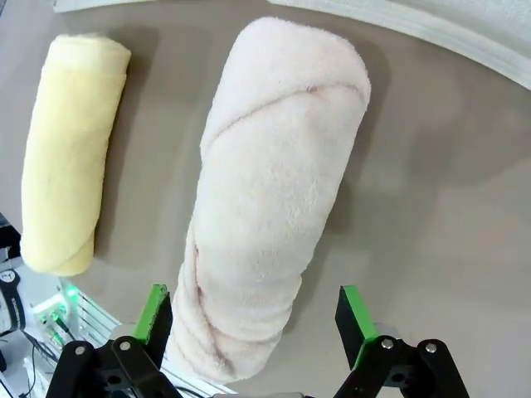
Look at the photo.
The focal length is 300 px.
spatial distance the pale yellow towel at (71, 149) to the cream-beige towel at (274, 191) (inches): 6.9
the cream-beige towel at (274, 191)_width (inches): 2.7
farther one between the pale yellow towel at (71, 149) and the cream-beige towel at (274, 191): pale yellow towel
